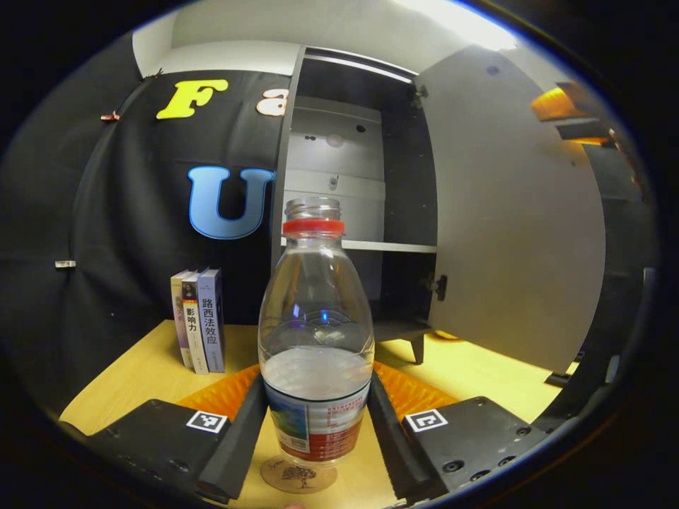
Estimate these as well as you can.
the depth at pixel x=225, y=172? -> 70 cm
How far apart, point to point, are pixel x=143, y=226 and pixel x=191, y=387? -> 64 cm
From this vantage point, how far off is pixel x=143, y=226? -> 57 cm
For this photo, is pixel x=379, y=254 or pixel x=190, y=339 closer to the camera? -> pixel x=190, y=339
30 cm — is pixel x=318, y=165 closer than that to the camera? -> no
